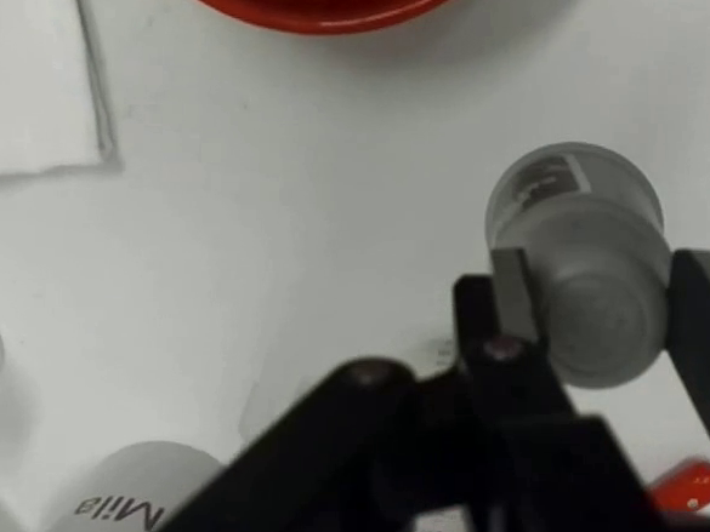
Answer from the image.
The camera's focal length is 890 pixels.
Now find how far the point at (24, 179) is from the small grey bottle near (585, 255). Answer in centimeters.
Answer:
About 28.6 centimeters.
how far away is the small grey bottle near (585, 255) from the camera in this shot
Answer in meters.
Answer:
About 0.161 meters.
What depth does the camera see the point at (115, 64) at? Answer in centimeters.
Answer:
About 36.1 centimeters.
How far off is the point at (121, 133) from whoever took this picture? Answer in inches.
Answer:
About 14.5 inches.
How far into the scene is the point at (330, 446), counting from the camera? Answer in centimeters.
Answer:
About 10.7 centimeters.
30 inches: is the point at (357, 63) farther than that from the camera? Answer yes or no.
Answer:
No.
